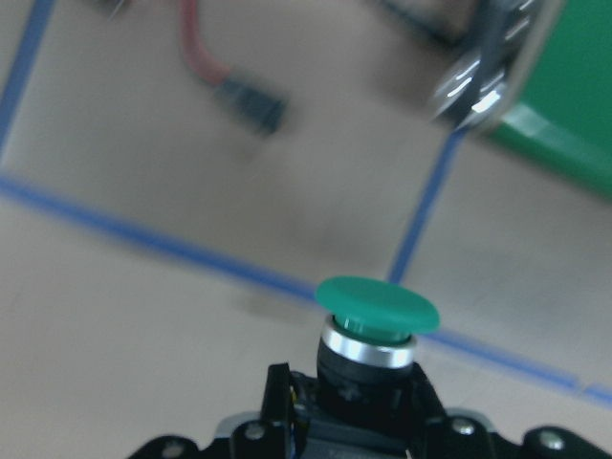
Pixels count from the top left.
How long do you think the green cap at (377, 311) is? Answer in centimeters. 4.0 cm
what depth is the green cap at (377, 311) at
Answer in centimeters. 13.6 cm
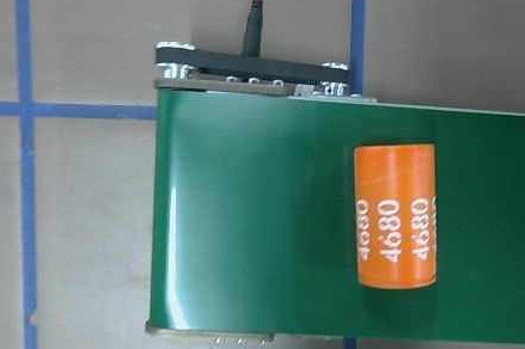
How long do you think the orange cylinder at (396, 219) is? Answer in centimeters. 8.1 cm
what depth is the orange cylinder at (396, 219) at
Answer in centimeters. 31.2 cm
